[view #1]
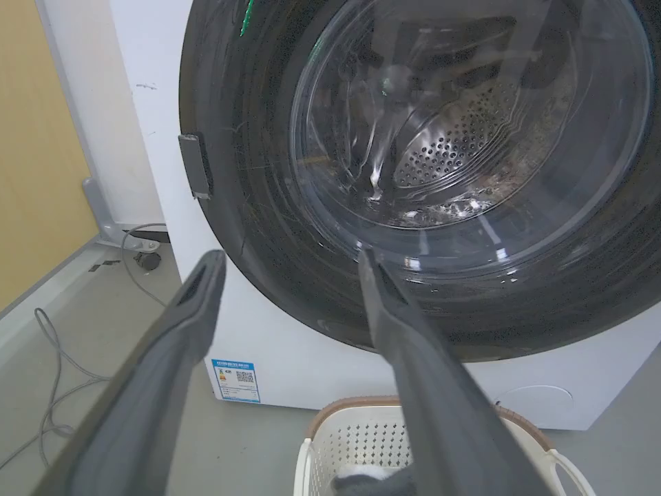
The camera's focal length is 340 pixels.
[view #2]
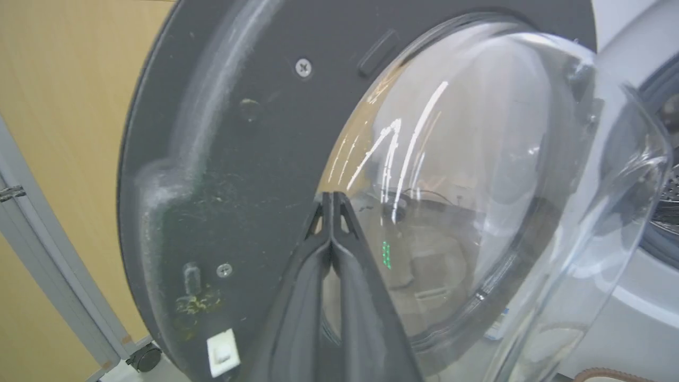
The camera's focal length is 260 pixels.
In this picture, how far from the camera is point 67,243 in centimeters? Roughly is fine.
Point 67,243 sits about 34 centimeters away.
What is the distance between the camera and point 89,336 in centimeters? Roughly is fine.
Approximately 39 centimeters.
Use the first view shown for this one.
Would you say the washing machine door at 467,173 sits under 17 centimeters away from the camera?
no
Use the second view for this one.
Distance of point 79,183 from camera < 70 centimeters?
yes
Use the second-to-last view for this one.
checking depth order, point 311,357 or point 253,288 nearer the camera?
Point 253,288 is nearer.
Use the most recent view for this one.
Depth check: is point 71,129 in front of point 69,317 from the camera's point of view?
yes
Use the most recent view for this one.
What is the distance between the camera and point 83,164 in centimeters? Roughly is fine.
It's about 33 centimeters away.
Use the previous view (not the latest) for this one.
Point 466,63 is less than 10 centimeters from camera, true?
no
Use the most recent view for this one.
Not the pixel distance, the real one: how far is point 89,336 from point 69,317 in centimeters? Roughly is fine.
I'd say 5 centimeters.
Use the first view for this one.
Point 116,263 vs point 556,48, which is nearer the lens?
Should be point 556,48.
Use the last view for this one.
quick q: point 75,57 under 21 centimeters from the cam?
no
